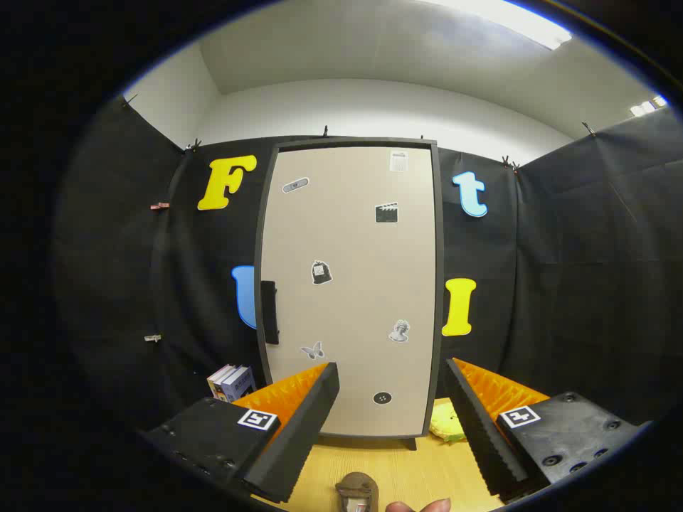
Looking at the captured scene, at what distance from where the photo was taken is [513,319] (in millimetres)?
865

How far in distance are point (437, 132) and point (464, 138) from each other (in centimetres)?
20.8

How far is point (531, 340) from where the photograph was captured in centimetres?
70.6

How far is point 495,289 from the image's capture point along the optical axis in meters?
1.02

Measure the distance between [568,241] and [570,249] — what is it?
0.137 feet

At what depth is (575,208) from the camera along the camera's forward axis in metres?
0.52

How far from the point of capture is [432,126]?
123.4 centimetres

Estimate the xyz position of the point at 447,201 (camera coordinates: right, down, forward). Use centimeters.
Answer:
(55.3, -34.3, 110.4)

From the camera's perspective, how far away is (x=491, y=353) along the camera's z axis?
93.6 cm

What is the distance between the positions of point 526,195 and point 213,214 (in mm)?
1616

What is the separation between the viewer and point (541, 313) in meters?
0.69

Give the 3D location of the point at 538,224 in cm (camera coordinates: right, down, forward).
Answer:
(90.1, -18.2, 76.7)

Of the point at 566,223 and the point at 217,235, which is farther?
the point at 217,235

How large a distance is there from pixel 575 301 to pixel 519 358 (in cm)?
44.9

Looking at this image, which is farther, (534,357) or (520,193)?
(520,193)

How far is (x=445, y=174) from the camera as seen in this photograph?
3.670ft

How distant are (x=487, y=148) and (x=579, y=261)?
1152 millimetres

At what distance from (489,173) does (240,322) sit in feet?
5.38

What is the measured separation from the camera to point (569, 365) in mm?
434

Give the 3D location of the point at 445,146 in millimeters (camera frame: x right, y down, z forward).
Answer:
(626, -830, 1206)
